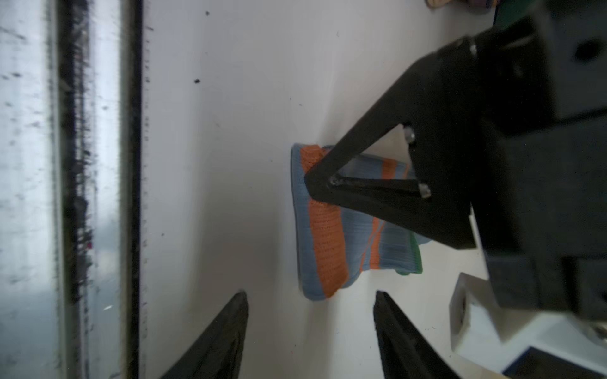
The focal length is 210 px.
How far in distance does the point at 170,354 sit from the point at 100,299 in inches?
1.82

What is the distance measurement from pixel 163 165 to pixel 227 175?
0.03m

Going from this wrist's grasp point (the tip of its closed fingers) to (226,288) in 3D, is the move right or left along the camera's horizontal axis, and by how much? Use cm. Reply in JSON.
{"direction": "left", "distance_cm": 4.8}

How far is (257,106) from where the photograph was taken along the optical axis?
118 millimetres

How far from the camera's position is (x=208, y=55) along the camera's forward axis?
10.1 centimetres

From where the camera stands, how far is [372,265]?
0.594 ft

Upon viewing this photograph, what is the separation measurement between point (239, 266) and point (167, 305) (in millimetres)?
37

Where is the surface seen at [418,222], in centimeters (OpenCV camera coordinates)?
(4.4, 1.5, 8.8)

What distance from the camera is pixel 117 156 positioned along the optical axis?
0.285 ft

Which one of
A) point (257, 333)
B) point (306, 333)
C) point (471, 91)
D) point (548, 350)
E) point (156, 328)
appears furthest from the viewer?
point (306, 333)

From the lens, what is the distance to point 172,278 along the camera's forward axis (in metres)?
0.11

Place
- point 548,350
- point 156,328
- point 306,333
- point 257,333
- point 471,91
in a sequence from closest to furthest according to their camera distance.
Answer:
point 471,91 → point 548,350 → point 156,328 → point 257,333 → point 306,333

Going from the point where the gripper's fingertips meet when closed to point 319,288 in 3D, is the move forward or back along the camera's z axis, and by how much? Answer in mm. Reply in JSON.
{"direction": "forward", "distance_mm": 33}

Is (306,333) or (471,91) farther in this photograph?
(306,333)

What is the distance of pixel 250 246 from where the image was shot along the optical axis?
0.420 ft

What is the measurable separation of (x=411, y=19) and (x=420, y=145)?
6.50 inches

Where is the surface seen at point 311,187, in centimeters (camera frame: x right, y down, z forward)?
(0.1, 0.1, 12.5)

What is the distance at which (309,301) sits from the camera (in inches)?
6.39

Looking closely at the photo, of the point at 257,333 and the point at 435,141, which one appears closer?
the point at 435,141

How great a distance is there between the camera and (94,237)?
87 millimetres

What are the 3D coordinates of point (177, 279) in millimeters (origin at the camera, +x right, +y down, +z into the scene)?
(-68, 45, 108)

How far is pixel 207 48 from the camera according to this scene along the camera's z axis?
10.0cm

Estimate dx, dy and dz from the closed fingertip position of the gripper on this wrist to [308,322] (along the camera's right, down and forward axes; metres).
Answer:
(-0.001, 0.050, 0.071)

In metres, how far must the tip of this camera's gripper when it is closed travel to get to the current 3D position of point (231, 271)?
0.05

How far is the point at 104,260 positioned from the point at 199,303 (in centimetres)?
4.8

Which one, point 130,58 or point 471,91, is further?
point 130,58

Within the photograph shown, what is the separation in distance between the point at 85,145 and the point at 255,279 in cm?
10.1
